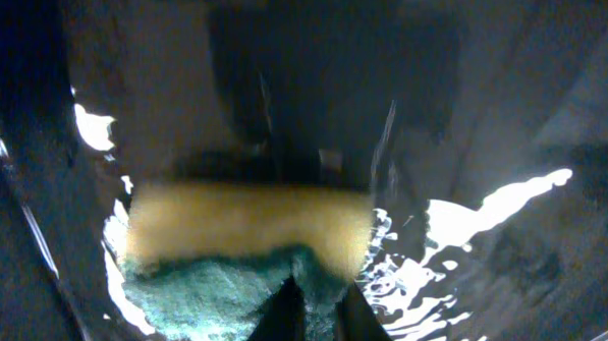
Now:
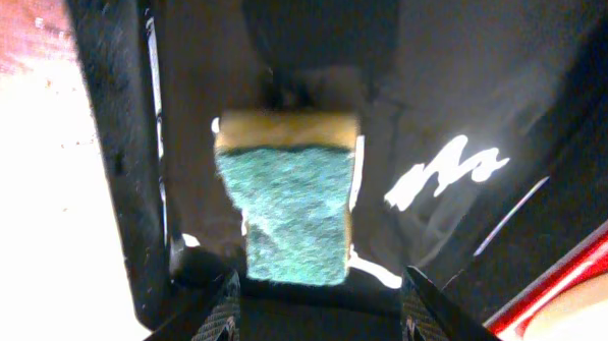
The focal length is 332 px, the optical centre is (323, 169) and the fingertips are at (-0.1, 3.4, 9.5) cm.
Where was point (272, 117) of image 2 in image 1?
[230, 194]
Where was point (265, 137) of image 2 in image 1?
[209, 236]
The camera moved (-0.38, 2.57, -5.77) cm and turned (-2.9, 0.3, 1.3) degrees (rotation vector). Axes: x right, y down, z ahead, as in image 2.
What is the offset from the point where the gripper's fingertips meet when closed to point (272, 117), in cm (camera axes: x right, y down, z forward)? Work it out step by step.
In image 1: (230, 194)
Lens distortion: small
Corrected for the turn = (230, 194) rotated by (2.9, -0.3, -1.3) degrees = (229, 179)
Disparity in y = 179 - 117 = 62 px
Pixels from centre = 179 - 169 = 10 px
Depth = (focal length * move down - pixels from centre * move ahead) / disparity = (332 * 2.57 - 10 * (-5.77)) / 62 = (853.24 - (-57.7)) / 62 = 910.94 / 62 = 14.7 cm
Right of the camera = (x - centre x) * depth / focal length = (272 - 323) * 14.7 / 332 = -2.3 cm
Down from the camera = (y - centre y) * depth / focal length = (117 - 169) * 14.7 / 332 = -2.3 cm
Offset = (right, down, depth) - fingertips = (-2.3, -2.3, 14.7) - (-0.1, 3.4, 9.5) = (-2.2, -5.7, 5.2) cm
Between the fingers? no
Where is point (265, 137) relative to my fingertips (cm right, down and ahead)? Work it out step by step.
In image 1: (209, 236)
Lens distortion: small
Corrected for the turn = (209, 236) rotated by (2.9, -0.3, -1.3) degrees = (209, 221)
Disparity in y = 221 - 137 = 84 px
Pixels from centre = 221 - 169 = 52 px
Depth = (focal length * move down - pixels from centre * move ahead) / disparity = (332 * 2.57 - 52 * (-5.77)) / 84 = (853.24 - (-300.04)) / 84 = 1153.28 / 84 = 13.7 cm
Right of the camera = (x - centre x) * depth / focal length = (265 - 323) * 13.7 / 332 = -2.4 cm
Down from the camera = (y - centre y) * depth / focal length = (137 - 169) * 13.7 / 332 = -1.3 cm
Offset = (right, down, depth) - fingertips = (-2.4, -1.3, 13.7) - (-0.1, 3.4, 9.5) = (-2.3, -4.7, 4.2) cm
Between the fingers? no
